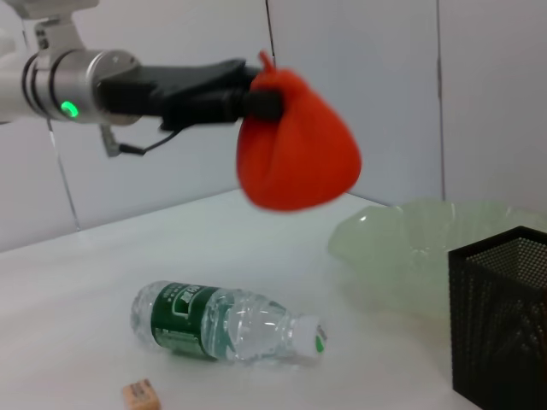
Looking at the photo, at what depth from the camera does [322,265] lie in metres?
0.618

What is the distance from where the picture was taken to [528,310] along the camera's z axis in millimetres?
301

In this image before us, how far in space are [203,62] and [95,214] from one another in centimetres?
32.2

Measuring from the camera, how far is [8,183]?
815 millimetres

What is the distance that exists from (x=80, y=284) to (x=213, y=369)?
290 millimetres

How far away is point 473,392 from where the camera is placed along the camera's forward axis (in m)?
0.364

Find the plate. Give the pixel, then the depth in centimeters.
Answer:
[409,256], 59.0 centimeters

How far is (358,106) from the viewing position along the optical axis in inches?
30.84

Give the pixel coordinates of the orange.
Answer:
[295, 145]

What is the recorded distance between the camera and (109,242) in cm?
79.6

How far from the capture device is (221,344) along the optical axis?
1.408ft

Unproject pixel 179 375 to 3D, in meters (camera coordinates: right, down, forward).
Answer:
(-0.086, 0.145, 0.447)

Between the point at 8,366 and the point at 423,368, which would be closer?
the point at 423,368

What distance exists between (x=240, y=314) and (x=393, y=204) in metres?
0.414

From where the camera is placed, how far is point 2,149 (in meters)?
0.800

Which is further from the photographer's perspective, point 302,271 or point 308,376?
point 302,271

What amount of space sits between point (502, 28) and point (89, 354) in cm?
52.6

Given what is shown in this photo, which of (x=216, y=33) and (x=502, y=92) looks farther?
(x=216, y=33)

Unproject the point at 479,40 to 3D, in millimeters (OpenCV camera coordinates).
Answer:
(217, -180, 569)
